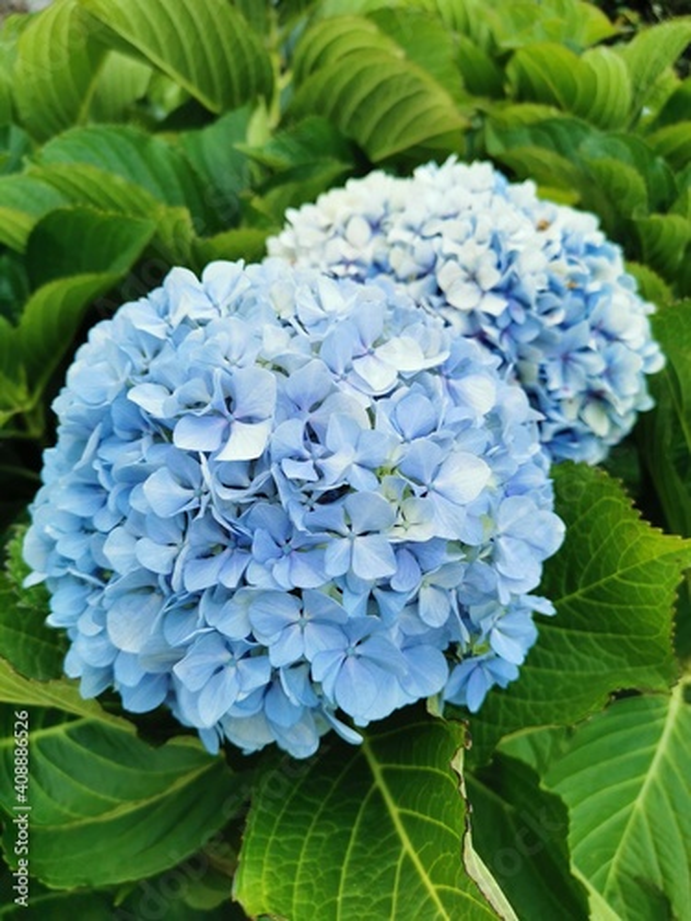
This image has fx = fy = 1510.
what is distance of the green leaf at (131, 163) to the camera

approximately 31.0 inches

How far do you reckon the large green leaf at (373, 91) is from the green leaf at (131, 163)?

approximately 5.3 inches

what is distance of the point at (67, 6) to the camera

approximately 30.6 inches

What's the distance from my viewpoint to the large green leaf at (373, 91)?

approximately 31.8 inches

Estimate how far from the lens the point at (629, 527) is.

approximately 24.3 inches

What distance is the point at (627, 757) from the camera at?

approximately 26.5 inches

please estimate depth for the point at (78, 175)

approximately 29.4 inches

